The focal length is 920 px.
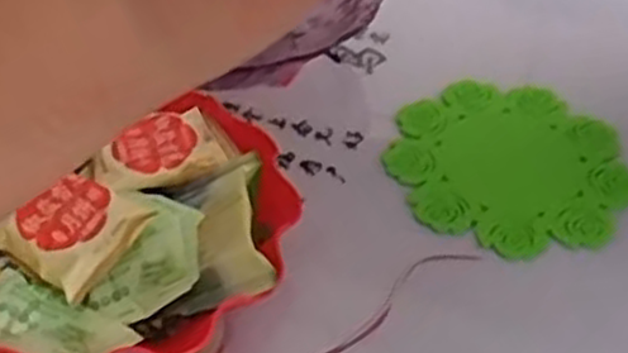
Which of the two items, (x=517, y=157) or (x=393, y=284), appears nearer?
(x=393, y=284)

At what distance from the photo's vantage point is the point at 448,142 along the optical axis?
65.7cm

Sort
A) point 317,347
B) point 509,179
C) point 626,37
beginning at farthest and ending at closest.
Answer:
point 626,37 > point 509,179 > point 317,347

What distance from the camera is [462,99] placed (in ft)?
2.260

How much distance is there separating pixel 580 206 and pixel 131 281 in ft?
0.998

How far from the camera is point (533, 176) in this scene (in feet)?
2.090

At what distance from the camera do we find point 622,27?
1044 mm

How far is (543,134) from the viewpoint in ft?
2.196

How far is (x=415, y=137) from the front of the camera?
0.658 metres

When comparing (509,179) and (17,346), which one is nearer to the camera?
(17,346)

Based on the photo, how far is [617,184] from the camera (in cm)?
63.7

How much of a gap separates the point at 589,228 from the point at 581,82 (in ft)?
1.607

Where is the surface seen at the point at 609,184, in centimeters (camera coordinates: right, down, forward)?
(20.5, 0.5, 63.6)

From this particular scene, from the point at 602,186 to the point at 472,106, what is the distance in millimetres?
112

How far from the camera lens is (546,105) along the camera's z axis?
2.260 ft

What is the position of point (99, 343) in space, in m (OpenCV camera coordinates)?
(-0.111, 0.087, 0.476)

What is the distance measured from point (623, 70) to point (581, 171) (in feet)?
1.549

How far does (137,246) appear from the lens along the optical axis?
0.515 m

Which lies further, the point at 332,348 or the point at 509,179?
the point at 509,179

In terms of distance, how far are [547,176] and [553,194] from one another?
0.019m

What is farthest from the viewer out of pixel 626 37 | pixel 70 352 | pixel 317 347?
pixel 626 37

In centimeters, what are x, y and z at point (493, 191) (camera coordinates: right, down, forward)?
(12.2, 1.0, 62.5)
